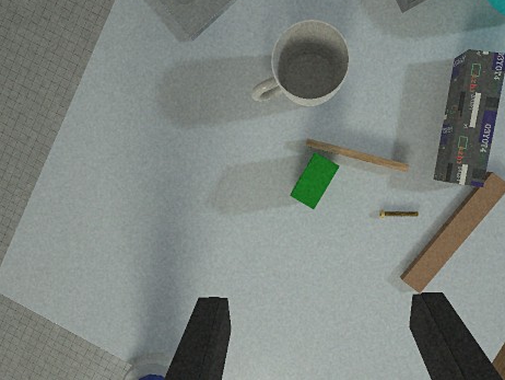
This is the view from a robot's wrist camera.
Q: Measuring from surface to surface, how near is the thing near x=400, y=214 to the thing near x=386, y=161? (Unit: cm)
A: 4.5 centimeters
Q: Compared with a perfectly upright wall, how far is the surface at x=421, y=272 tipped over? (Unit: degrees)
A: 90°
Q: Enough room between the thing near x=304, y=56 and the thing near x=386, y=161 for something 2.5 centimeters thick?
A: Yes
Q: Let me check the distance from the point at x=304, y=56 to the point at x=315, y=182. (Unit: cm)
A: 15.4 centimeters
